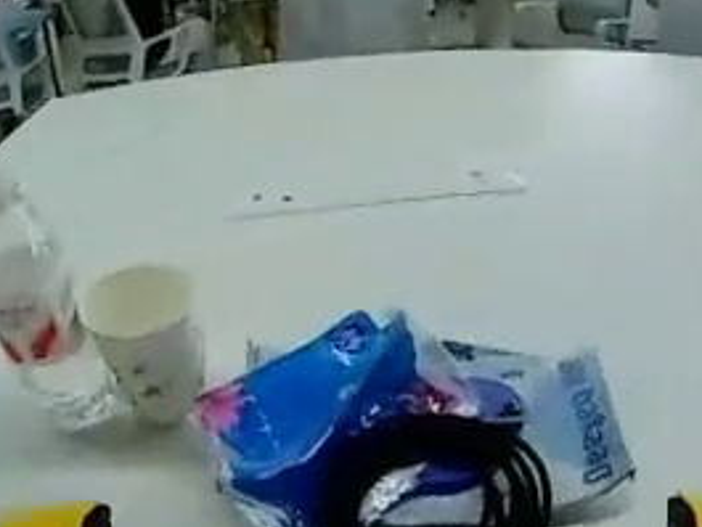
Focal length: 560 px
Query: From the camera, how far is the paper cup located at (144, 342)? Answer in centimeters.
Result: Approximately 27.6 centimetres
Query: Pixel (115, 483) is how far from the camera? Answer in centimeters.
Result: Approximately 28.7 centimetres
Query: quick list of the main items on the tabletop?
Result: Clear bottle, paper cup, plastic packets, black cable
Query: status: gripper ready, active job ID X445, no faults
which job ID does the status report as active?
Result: The active job ID is X445.
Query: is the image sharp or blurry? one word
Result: Blurry
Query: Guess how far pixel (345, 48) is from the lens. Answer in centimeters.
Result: Approximately 159.5 centimetres
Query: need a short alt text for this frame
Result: A white table holds a clear bottle, a paper cup, shiny packets and a coiled black cable.
